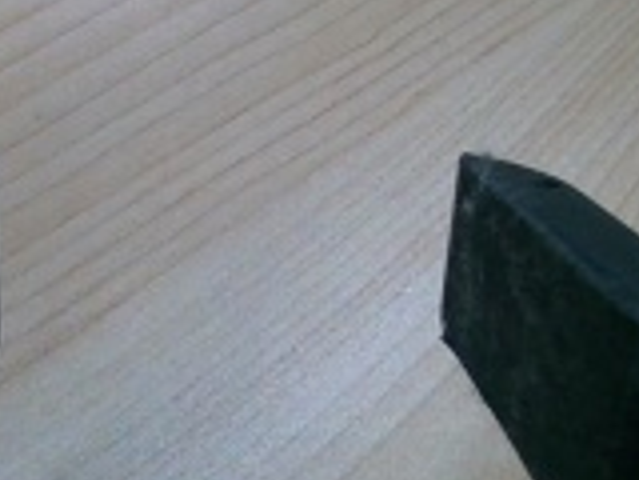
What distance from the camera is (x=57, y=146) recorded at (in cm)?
17.8

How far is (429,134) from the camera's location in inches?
7.70

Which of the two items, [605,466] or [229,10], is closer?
[605,466]

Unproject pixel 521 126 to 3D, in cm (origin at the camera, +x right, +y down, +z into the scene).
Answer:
(4.3, -2.5, 20.1)

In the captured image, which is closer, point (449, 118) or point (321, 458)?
point (321, 458)

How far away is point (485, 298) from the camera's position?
0.339 ft

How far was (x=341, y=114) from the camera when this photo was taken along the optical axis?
0.20m

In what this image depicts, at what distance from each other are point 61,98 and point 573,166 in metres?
0.11

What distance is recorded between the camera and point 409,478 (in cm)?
15.5

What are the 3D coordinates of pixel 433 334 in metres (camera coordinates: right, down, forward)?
(0.020, 0.017, 0.170)

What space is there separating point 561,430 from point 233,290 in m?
0.09

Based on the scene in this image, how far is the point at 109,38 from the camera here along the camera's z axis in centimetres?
19.7

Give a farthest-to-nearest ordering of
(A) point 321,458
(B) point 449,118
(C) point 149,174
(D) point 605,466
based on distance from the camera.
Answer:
(B) point 449,118
(C) point 149,174
(A) point 321,458
(D) point 605,466

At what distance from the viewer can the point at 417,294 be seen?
0.572 ft

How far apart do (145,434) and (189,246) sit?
0.04 meters

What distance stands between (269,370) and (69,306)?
0.04 m

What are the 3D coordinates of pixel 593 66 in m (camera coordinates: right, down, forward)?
(0.061, -0.041, 0.214)

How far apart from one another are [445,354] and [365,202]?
35 mm

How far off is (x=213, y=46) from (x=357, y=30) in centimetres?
3.5

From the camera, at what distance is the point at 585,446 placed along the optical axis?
0.283 ft

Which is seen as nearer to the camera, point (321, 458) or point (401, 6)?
point (321, 458)

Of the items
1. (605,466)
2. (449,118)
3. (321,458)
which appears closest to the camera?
(605,466)

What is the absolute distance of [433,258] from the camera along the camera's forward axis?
0.587 feet
